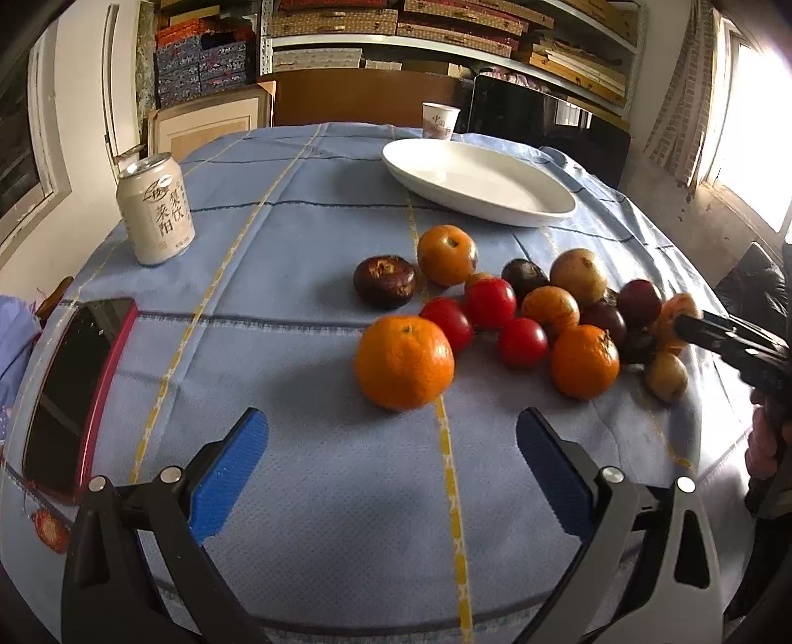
(1) Is the drink can nearer the camera than the big orange, or is it the reverse?
Solution: It's the big orange.
(2) Let's figure out how wide the big orange is.
Solution: Just about 4.5 centimetres.
(3) Compute the depth of the blue tablecloth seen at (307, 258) in camera coordinates.
Solution: Maybe 22.7 centimetres.
